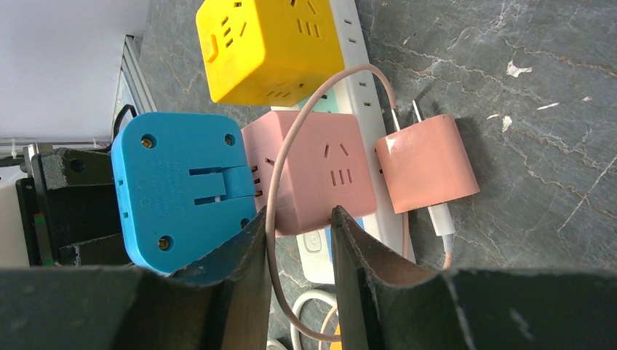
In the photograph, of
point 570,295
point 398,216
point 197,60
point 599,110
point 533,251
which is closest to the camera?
point 570,295

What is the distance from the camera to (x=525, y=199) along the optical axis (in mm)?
151

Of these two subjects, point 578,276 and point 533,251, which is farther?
point 533,251

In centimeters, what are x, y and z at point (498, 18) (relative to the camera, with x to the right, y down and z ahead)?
(9.4, -7.7, 15.2)

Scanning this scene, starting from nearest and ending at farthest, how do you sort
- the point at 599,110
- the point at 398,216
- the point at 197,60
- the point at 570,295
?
the point at 570,295 → the point at 599,110 → the point at 398,216 → the point at 197,60

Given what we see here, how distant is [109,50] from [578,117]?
28.98 inches

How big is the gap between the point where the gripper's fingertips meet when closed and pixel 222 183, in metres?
0.04

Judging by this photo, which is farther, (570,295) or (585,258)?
(585,258)

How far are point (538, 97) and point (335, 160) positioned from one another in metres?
0.10

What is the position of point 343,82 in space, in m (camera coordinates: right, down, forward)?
(0.022, -0.056, 0.188)

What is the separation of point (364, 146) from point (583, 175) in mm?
100

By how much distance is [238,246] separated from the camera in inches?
3.73

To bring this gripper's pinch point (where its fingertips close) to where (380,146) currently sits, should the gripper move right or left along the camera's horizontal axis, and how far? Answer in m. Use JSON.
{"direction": "right", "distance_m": 0.044}

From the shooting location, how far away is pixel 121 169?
116 mm

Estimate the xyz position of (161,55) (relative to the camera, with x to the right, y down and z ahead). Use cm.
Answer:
(-22.5, -18.5, 48.2)

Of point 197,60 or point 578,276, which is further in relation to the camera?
point 197,60

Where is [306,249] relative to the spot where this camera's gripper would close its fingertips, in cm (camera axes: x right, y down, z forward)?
(0.1, 3.6, 7.7)

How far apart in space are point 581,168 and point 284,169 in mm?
129

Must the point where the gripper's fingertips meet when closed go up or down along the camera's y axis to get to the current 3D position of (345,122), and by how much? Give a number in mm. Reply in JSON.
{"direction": "up", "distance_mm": 46}

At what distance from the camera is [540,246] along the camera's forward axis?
0.15 m

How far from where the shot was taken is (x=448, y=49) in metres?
0.17

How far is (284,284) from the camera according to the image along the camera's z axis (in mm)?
301

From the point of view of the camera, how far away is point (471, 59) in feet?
0.53

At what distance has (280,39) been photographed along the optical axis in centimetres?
15.8

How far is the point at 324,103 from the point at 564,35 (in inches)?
4.77

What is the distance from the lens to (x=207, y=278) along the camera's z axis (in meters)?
0.07

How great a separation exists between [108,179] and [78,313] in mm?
177
